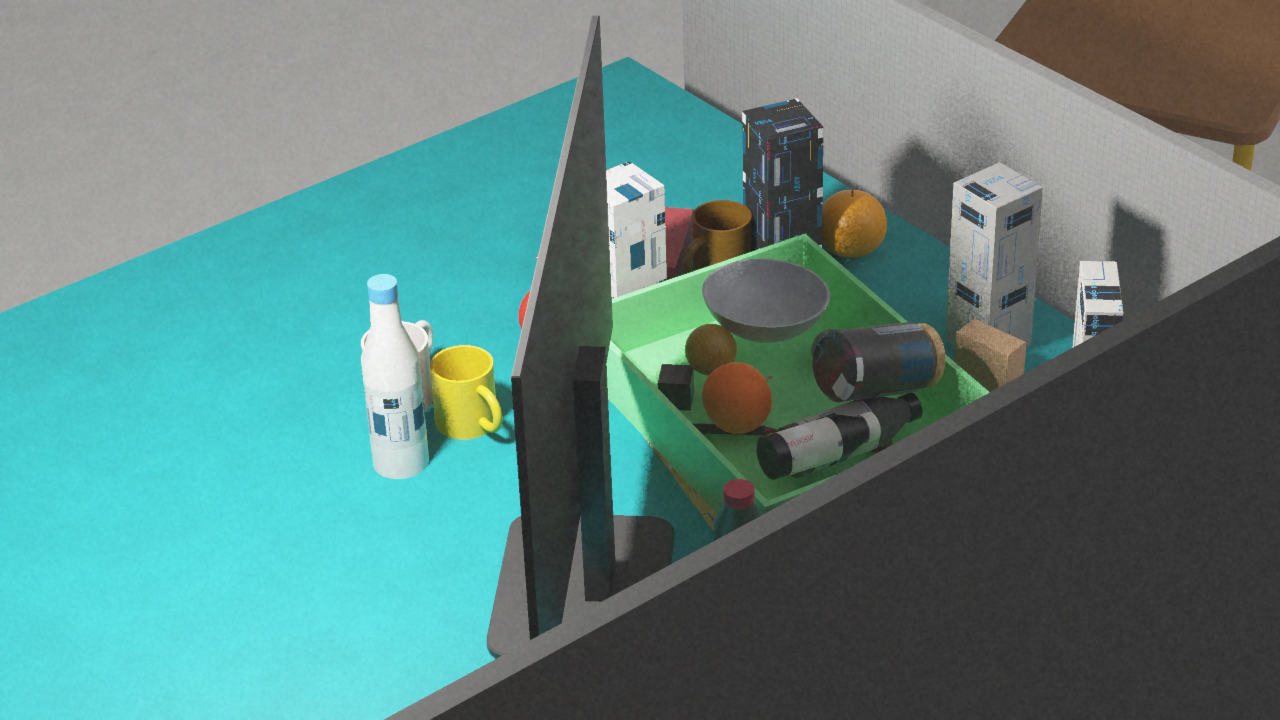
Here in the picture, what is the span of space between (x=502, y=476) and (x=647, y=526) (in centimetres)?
18.4

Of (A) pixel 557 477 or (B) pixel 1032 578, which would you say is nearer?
(B) pixel 1032 578

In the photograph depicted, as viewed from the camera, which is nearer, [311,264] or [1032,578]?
[1032,578]

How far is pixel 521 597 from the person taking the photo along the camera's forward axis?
2.50 meters

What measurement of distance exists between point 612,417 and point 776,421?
0.18 meters

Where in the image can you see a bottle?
(815, 443)

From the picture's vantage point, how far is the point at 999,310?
277.2 centimetres

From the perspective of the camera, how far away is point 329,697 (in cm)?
240.4

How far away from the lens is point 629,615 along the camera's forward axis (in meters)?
1.76

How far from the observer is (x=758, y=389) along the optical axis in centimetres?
265.7

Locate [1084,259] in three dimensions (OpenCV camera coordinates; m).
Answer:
(0.525, -0.119, 2.984)

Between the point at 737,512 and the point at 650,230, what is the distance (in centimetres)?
48.6

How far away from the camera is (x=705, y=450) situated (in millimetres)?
2587

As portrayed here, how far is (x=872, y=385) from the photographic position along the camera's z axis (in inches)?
102.99

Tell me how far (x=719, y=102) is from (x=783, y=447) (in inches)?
40.13

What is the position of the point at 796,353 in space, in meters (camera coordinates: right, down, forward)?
(0.176, -0.007, 2.833)

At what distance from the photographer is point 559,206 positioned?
86.89 inches

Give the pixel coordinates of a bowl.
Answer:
(765, 299)
